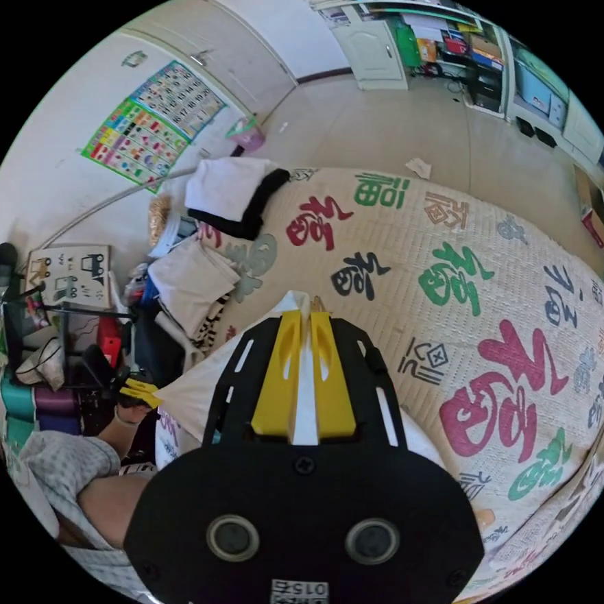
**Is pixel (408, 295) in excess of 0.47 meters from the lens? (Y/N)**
N

